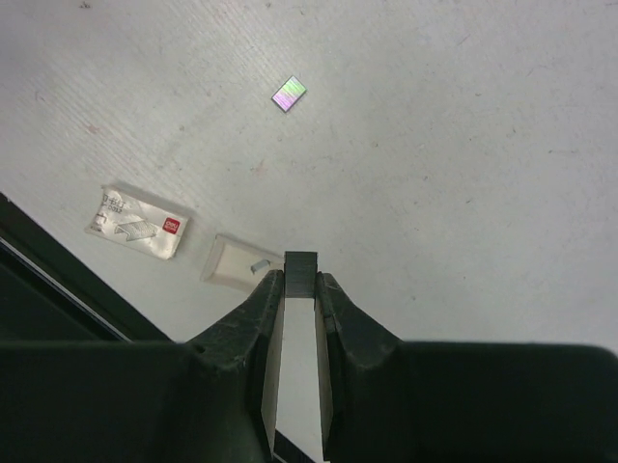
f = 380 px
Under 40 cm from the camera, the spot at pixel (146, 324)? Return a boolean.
True

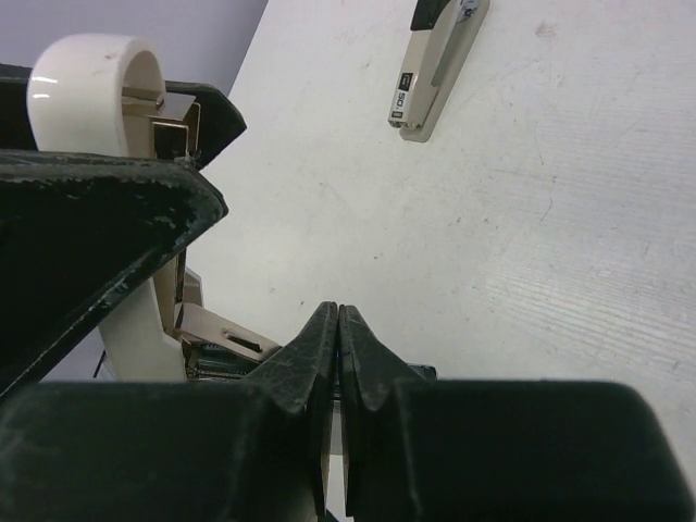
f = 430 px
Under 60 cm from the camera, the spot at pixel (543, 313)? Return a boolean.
True

